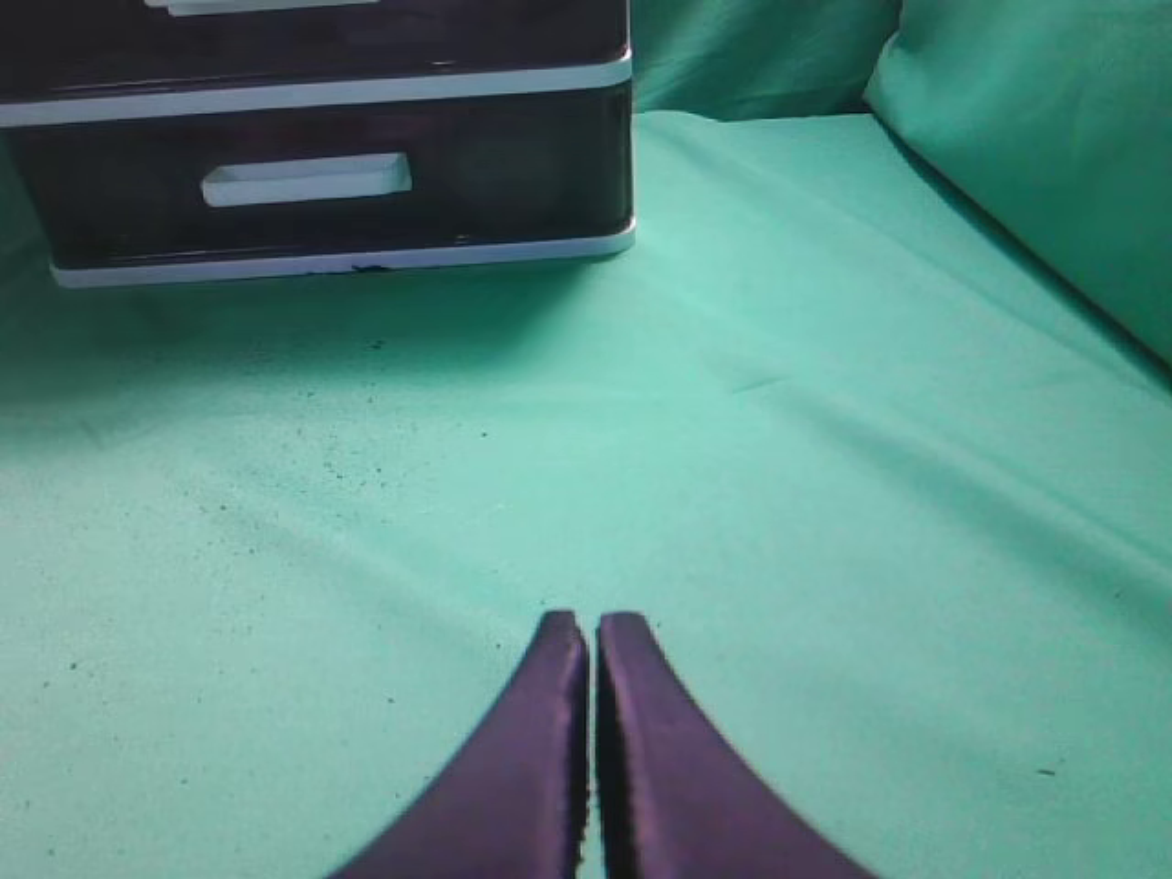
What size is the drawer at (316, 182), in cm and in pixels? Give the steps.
Real span ~ 32.2 cm
Edges: (33, 203), (630, 160)
Span in the image = sqrt((630 - 33)**2 + (203 - 160)**2) = 599 px
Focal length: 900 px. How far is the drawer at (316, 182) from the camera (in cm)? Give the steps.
Depth = focal length * real span / span in the image = 900 * 32.2 / 599 = 48.4 cm
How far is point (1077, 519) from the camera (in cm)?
30.7
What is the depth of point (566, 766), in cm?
8.1
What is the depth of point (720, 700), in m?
0.261
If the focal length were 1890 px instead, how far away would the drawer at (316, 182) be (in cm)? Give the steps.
Depth = focal length * real span / span in the image = 1890 * 32.2 / 599 = 101.6 cm
